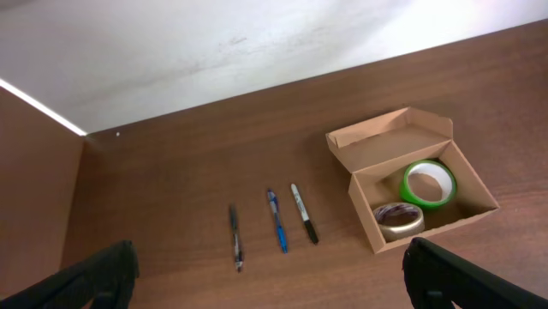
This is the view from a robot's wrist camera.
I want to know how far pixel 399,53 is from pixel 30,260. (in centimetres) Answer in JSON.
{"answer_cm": 97.6}

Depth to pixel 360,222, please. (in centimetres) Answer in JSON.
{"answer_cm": 56.0}

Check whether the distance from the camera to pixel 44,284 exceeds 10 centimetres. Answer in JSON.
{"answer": false}

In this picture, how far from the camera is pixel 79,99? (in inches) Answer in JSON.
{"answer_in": 27.2}

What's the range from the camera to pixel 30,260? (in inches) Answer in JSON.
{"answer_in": 22.4}

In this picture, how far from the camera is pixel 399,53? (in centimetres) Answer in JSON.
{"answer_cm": 72.7}

